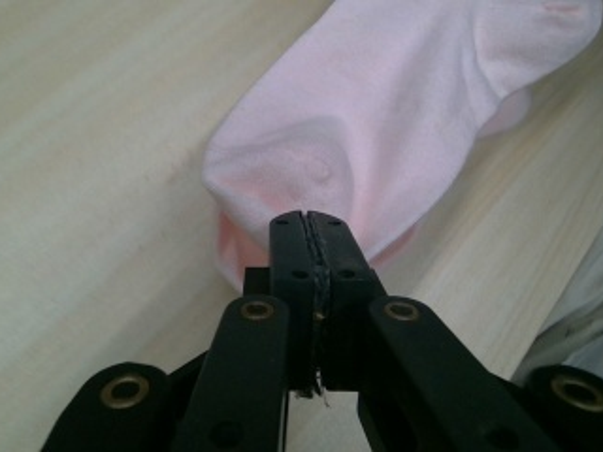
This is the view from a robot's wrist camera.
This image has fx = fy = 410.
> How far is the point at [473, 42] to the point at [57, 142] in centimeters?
I get 17.1 cm.
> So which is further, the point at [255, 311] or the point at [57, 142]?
Looks like the point at [57, 142].
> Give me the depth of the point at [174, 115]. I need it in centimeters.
Roughly 16.9 cm from the viewpoint.
